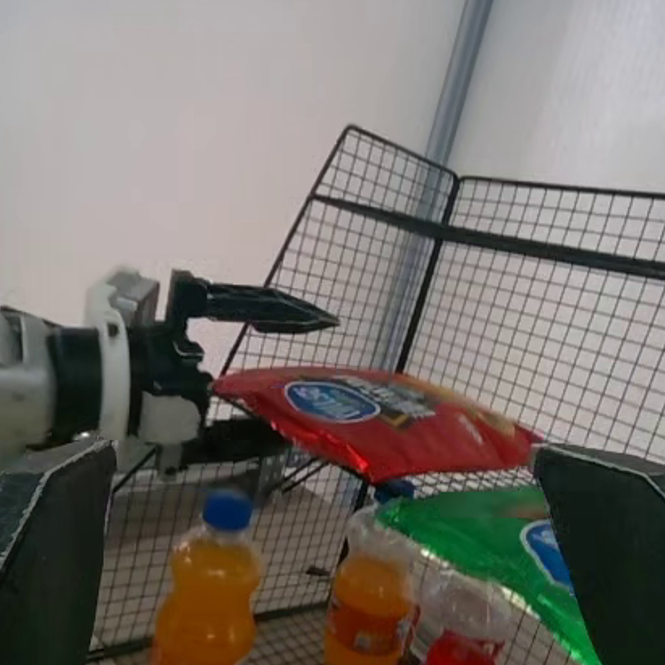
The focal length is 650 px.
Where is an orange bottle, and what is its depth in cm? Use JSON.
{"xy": [204, 639], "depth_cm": 35.3}
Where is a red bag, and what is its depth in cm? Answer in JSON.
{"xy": [384, 424], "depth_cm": 31.7}
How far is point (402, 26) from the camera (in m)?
0.85
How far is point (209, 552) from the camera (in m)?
0.35
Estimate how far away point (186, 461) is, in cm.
30.6
